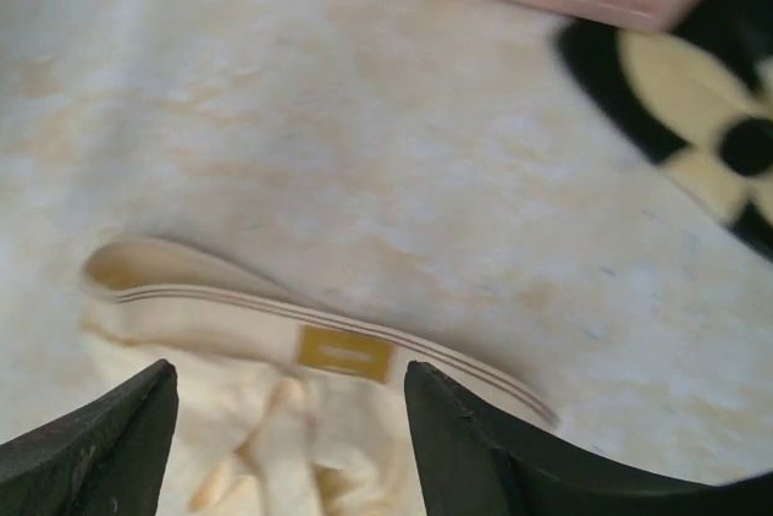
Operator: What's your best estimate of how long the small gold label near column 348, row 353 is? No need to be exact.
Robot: 2 in
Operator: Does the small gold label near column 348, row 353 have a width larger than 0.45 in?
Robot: yes
